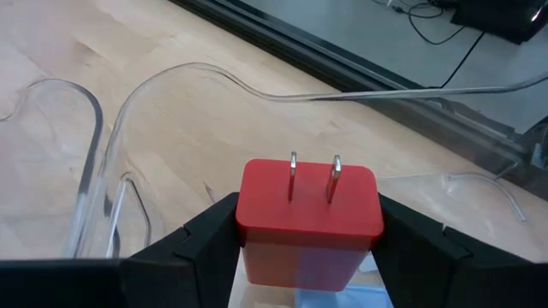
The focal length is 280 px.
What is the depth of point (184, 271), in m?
0.055
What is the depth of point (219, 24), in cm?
30.5
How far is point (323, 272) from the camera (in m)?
0.103
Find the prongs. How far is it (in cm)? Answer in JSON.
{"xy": [334, 179], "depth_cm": 8.2}
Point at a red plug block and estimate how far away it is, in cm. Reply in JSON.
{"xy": [308, 215], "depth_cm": 8.4}
